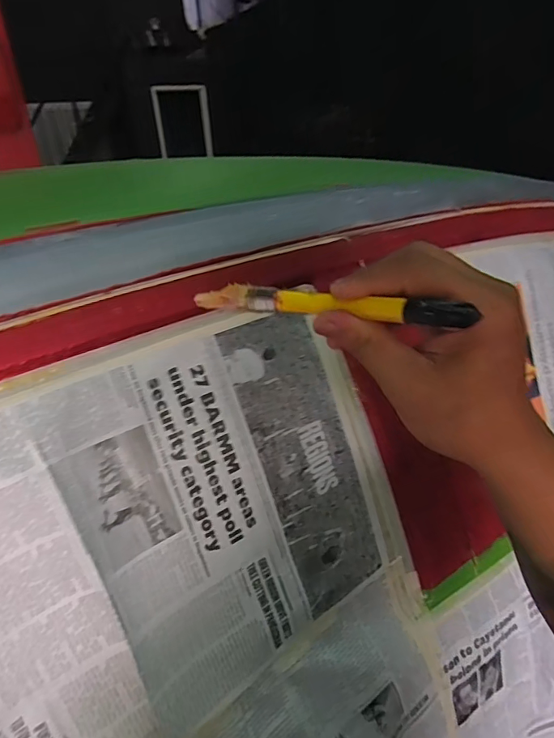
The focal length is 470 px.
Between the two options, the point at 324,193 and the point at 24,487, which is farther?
the point at 324,193

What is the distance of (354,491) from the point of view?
19.03 inches

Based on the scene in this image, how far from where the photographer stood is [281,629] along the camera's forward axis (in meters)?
0.435

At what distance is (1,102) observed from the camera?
2.174 meters

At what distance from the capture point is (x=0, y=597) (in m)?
0.329

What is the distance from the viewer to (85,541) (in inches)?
13.43

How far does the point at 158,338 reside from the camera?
393 millimetres

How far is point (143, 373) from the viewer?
0.382m

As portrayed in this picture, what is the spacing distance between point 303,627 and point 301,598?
0.029 meters

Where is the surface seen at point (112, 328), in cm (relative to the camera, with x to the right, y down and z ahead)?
(-13.2, -3.3, 37.7)

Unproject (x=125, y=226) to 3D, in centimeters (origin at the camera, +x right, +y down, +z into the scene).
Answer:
(-12.8, -12.1, 39.7)

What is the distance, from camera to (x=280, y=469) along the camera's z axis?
17.26 inches

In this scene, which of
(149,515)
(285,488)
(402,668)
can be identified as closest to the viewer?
(149,515)

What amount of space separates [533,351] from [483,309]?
49.9 cm

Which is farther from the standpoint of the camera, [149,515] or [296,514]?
[296,514]

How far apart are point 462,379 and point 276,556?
0.281 m

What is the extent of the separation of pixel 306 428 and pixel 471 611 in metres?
0.334

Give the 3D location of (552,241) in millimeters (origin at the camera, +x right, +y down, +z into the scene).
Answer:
(423, -196, 716)

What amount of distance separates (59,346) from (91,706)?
0.271 metres

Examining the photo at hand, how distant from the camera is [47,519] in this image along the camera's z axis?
0.334m

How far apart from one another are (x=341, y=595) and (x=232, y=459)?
193mm

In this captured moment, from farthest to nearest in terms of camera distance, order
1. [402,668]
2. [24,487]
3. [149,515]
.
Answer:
[402,668], [149,515], [24,487]

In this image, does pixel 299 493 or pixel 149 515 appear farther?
pixel 299 493
